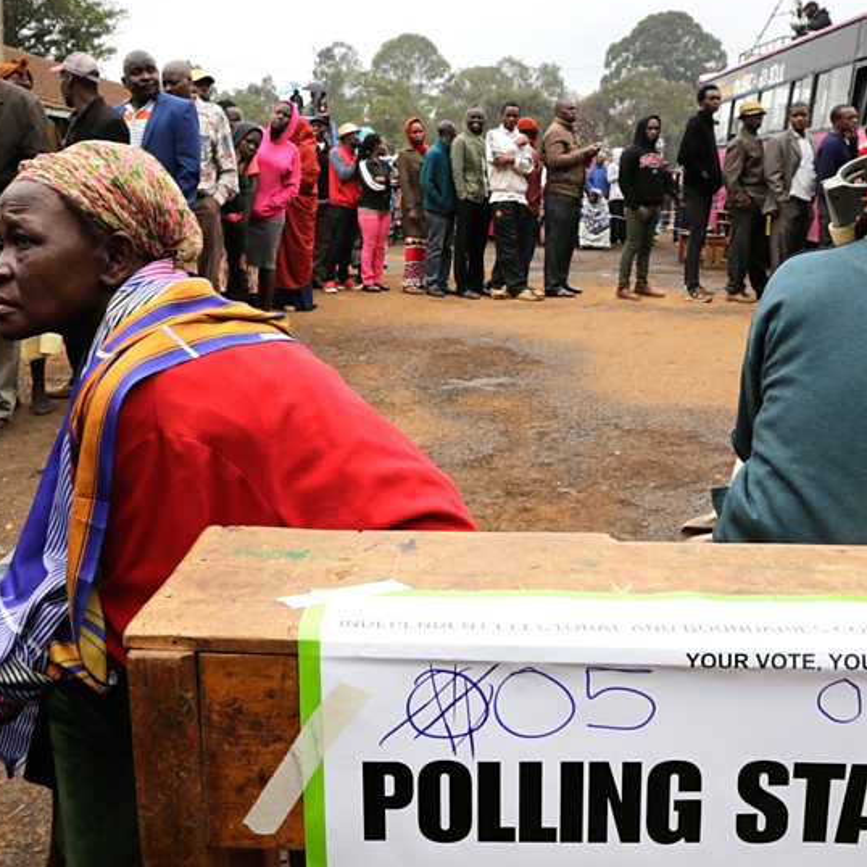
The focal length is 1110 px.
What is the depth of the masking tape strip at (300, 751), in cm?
110.4
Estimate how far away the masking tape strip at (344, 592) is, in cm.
117.1
